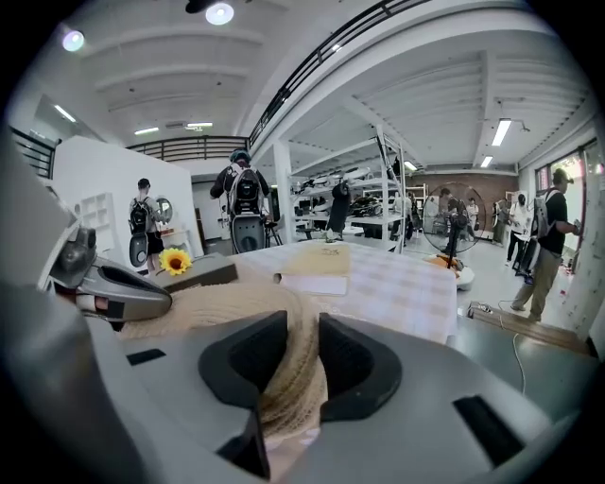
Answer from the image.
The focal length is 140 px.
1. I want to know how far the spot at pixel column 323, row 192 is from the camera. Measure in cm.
Around 205.3 cm.
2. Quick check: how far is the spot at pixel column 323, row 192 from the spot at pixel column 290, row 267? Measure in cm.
About 194.9 cm apart.
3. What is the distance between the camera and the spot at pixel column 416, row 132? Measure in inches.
Roughly 89.4 in.
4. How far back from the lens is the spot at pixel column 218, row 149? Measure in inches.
146.1 in.
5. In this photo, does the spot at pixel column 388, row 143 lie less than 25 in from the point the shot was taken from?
nope
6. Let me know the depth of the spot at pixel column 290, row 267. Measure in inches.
The camera is 12.6 in from the spot at pixel column 290, row 267.
